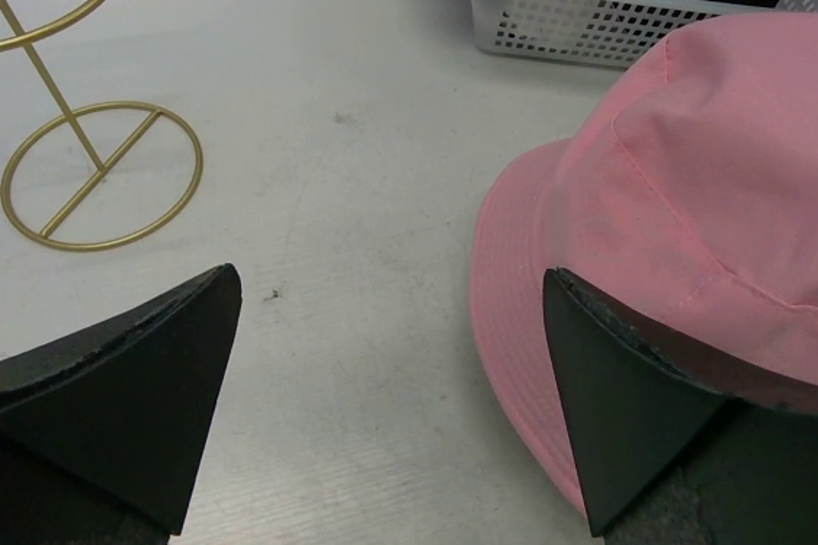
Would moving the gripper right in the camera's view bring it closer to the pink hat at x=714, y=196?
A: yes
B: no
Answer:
A
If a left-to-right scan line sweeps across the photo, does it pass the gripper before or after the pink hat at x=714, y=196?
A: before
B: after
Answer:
A
